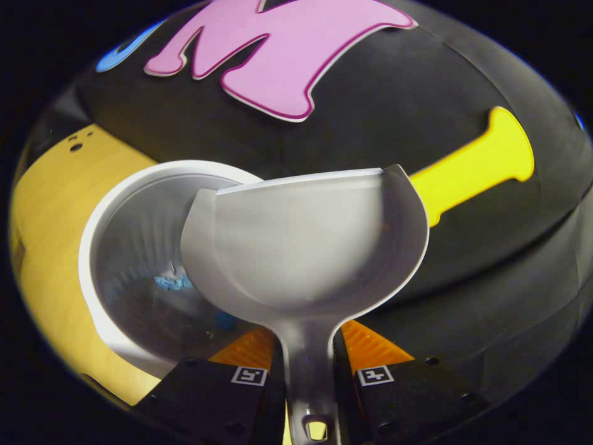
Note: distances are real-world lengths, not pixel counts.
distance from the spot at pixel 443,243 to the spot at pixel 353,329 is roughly 38.7 centimetres
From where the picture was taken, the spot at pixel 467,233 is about 32.3 centimetres away.
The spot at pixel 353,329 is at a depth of 10.8 centimetres.
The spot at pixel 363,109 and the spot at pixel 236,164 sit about 22.2 centimetres from each other.
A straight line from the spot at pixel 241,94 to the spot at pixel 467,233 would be 51.8 centimetres long.
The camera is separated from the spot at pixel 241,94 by 22.1 centimetres.
